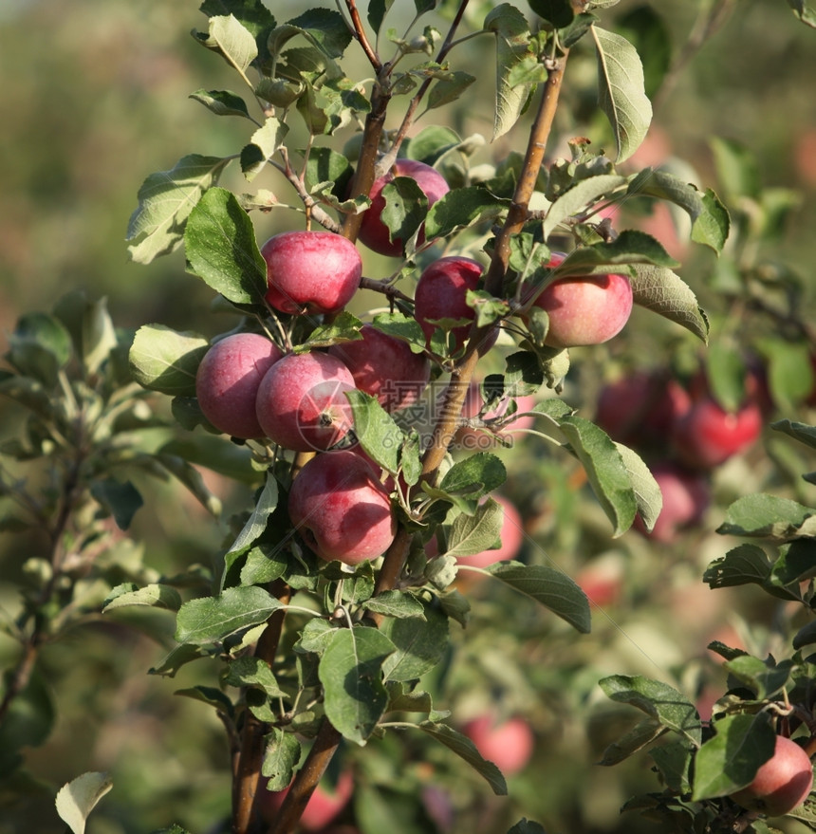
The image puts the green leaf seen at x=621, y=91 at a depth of 864 millimetres.
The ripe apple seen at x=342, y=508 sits 836 millimetres from the camera.
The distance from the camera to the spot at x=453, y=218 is 871 millimetres.
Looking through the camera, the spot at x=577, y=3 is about 832 millimetres away.
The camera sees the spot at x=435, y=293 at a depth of 866 millimetres.
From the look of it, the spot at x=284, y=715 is 880 millimetres from the camera.
